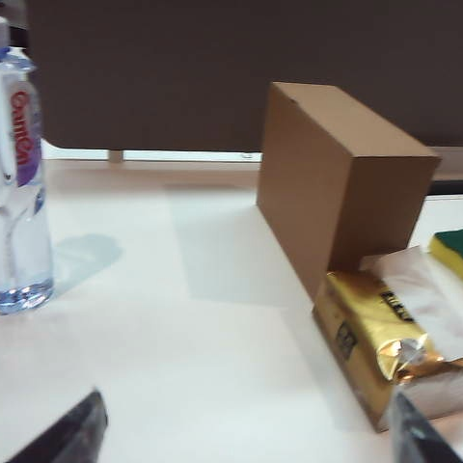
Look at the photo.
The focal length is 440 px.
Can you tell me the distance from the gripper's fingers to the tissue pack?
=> 270 millimetres
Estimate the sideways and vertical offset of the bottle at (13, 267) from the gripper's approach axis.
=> Left 224 millimetres / down 125 millimetres
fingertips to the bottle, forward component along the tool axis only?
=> 242 millimetres
